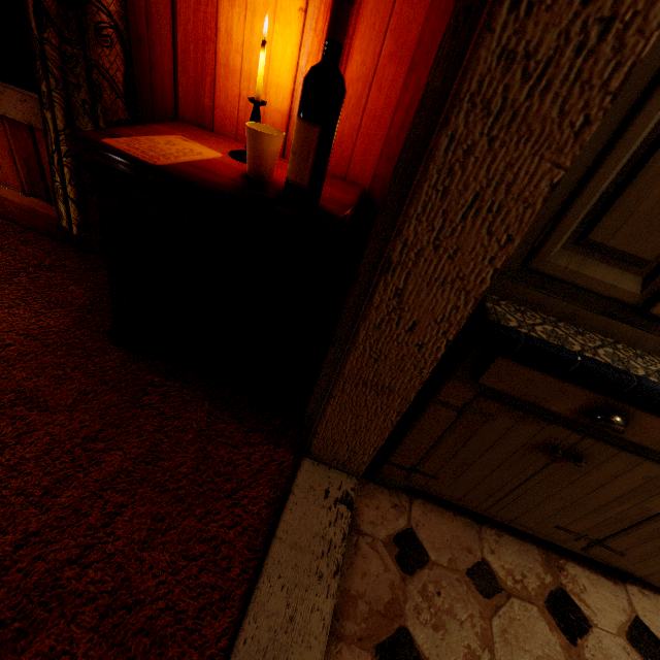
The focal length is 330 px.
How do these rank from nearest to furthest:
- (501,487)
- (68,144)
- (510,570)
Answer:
(68,144)
(501,487)
(510,570)

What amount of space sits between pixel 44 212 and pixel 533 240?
2268 mm

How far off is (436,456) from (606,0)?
3.47 feet

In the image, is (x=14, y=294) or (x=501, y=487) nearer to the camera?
(x=501, y=487)

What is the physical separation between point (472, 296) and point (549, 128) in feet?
1.03

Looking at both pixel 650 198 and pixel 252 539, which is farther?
pixel 252 539

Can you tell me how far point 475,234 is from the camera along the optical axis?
64 centimetres

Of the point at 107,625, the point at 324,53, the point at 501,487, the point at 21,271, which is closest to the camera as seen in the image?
the point at 324,53

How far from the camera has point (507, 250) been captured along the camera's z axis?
25.3 inches

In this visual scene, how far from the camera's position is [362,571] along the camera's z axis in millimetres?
1027

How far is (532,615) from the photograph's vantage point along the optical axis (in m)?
1.06

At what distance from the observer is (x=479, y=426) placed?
3.12 ft

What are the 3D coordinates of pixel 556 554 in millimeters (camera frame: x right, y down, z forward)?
(849, 841, 1237)

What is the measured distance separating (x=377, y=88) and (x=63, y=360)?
154 cm

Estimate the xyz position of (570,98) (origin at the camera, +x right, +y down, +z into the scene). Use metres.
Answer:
(0.36, -0.35, 0.50)

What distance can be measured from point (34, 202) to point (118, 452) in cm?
151

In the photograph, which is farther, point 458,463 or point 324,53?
point 458,463

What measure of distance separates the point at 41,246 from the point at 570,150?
7.57 feet

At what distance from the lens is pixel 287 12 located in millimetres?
1048

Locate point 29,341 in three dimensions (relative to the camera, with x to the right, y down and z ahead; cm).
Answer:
(-121, 5, 132)

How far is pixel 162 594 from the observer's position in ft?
2.85

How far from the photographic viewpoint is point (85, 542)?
904 mm

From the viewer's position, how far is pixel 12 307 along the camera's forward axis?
4.68ft
